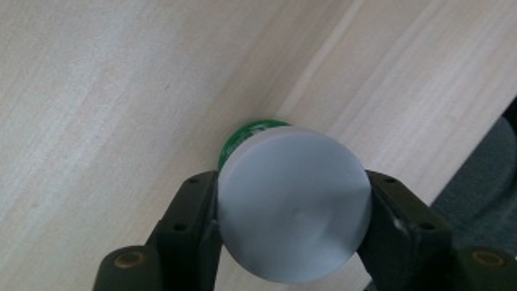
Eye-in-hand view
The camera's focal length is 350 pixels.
### Does the white-capped green bottle near (293, 214) stretch wider than 0.02 m?
Options: Yes | No
Yes

